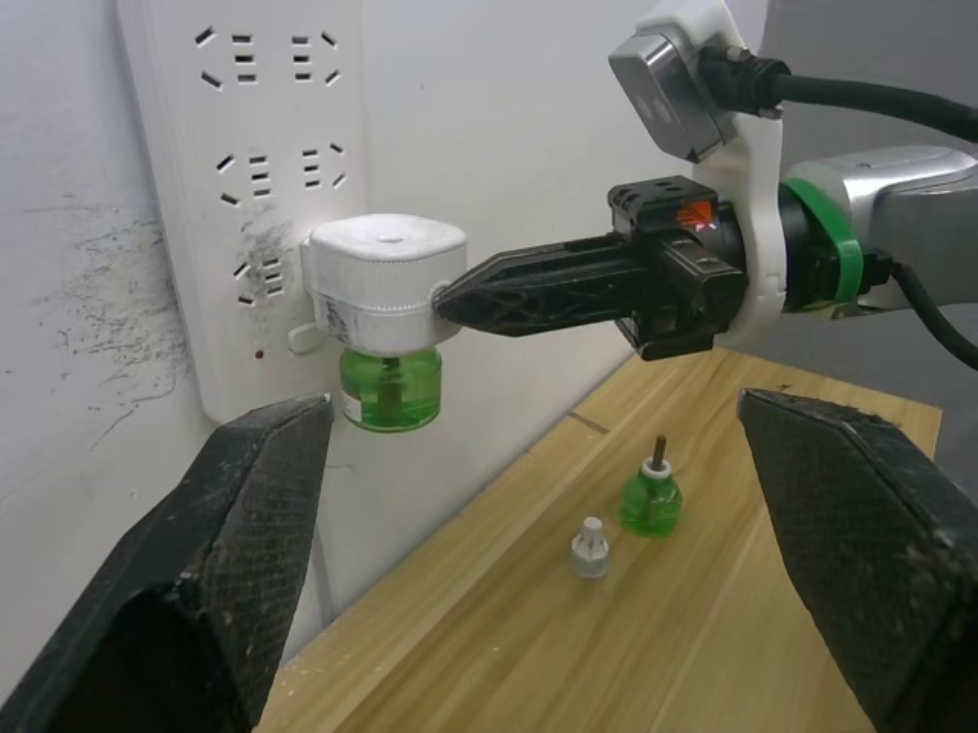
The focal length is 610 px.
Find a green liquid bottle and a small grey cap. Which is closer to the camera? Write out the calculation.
Green liquid bottle: at (390, 387), depth: about 21.8 cm
Small grey cap: at (590, 547), depth: about 39.1 cm
Compare the depths: 21.8 < 39.1
Closer: green liquid bottle
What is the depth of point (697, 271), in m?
0.183
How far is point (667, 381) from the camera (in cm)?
60.4
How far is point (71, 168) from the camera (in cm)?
19.0
